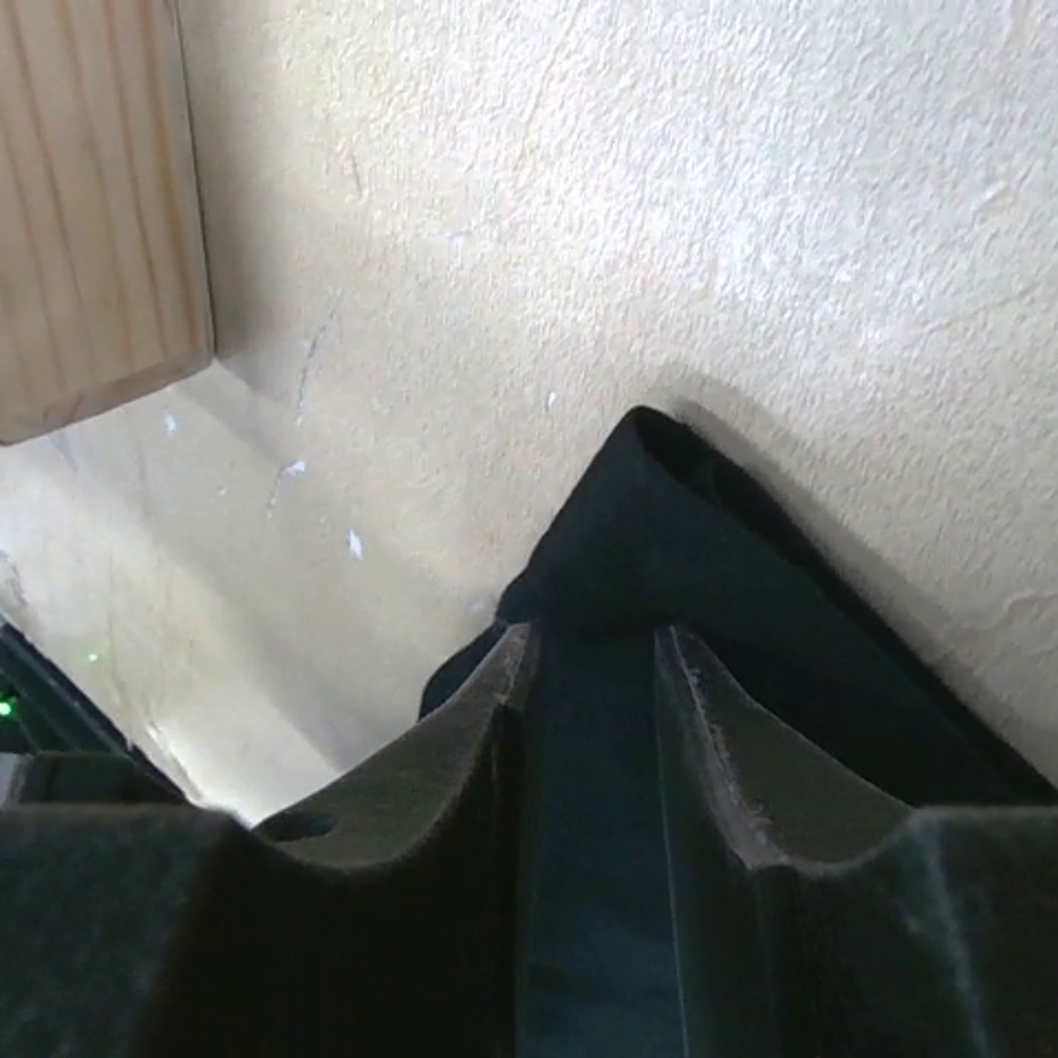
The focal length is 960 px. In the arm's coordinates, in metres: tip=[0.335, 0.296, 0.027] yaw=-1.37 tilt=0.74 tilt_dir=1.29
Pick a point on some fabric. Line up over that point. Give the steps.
Fabric: at (668, 549)
Where the gripper would land: (628, 622)
Error right in the picture ~ 0.008 m
Error up in the picture ~ 0.017 m
Picture right, in the arm's axes = (cos(yaw), sin(yaw)) = (cos(-1.37), sin(-1.37)) = (0.199, -0.980)
Picture up, in the arm's axes = (-sin(yaw), cos(yaw)) = (0.980, 0.199)
Move = error right * picture right + error up * picture up = 0.008 * (0.199, -0.980) + 0.017 * (0.980, 0.199) = (0.018, -0.004) m
Target = tip + move = (0.335, 0.296) + (0.018, -0.004) = (0.353, 0.292) m
Length of the move = sqrt(0.018**2 + (-0.004)**2) = 0.018 m
Already lined up (within 0.02 m)? 0.018 < 0.02, so yes
